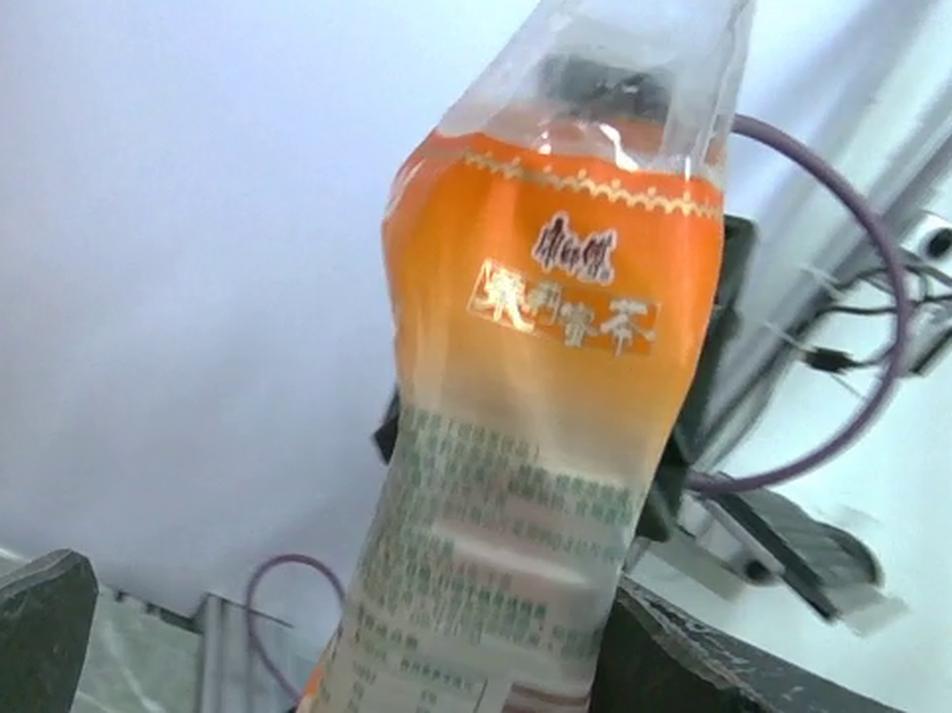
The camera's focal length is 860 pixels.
Measured at the fingertips, my distance to the bottle at (552, 230) is 7cm.
